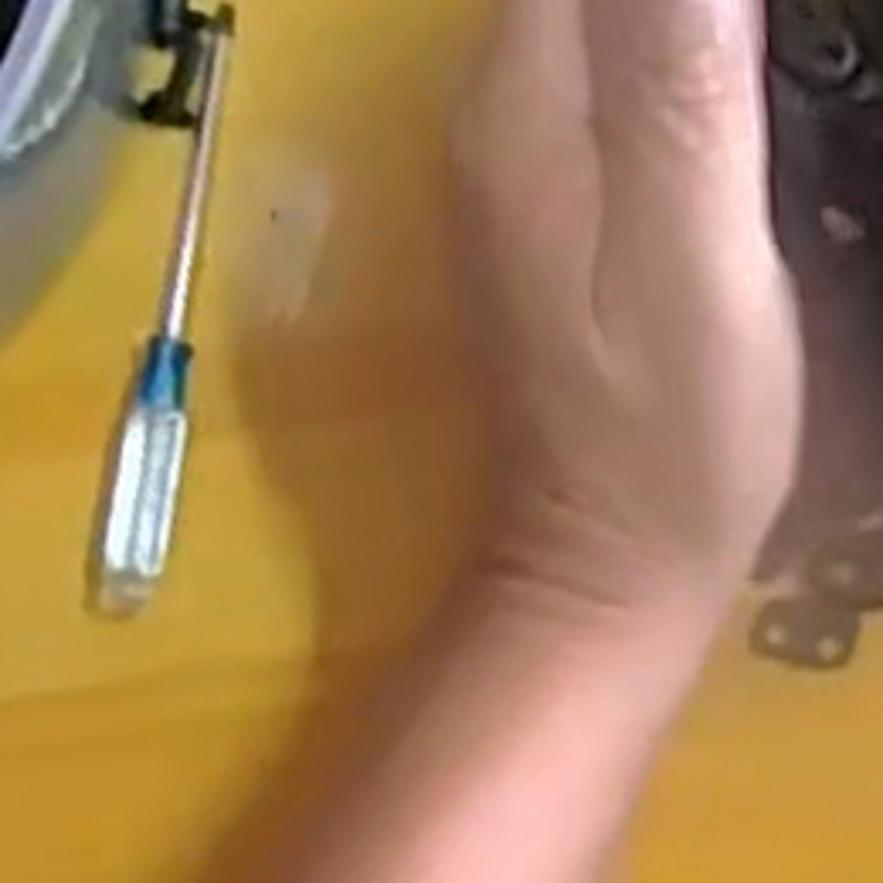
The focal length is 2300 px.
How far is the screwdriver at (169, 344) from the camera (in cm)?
45.1
